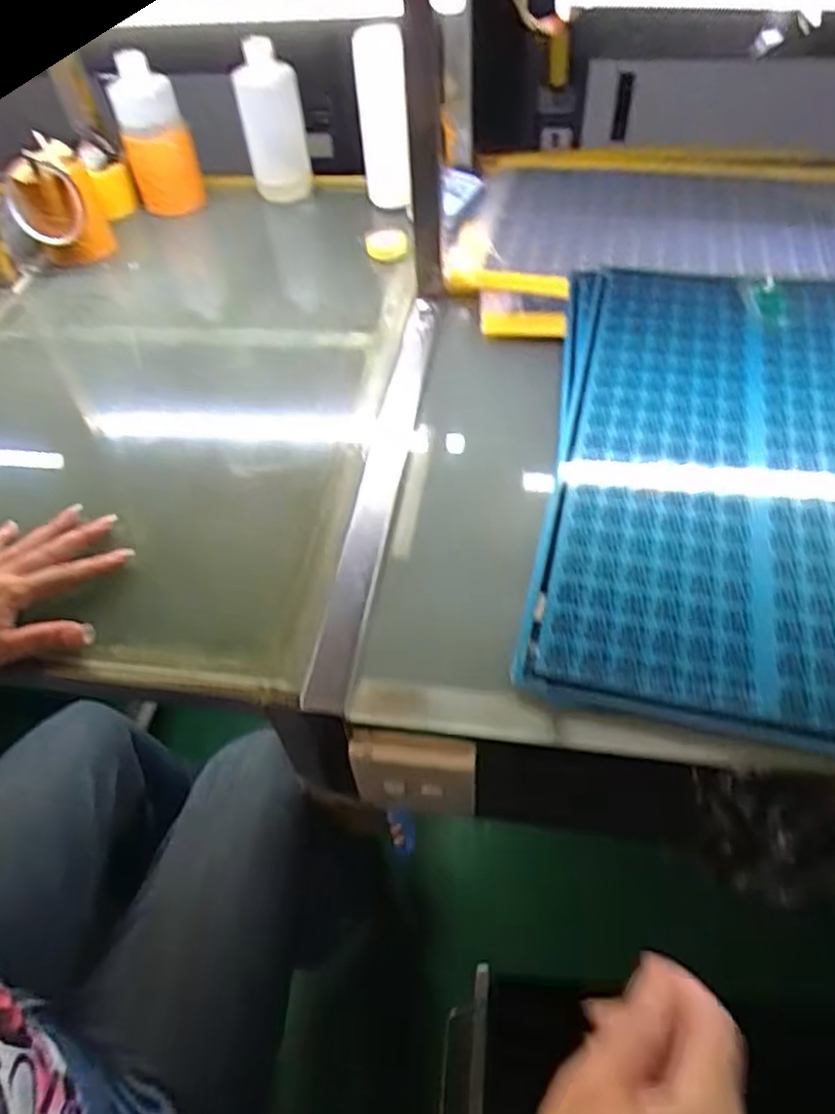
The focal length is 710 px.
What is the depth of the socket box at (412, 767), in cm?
49.6
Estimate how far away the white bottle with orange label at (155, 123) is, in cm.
76.9
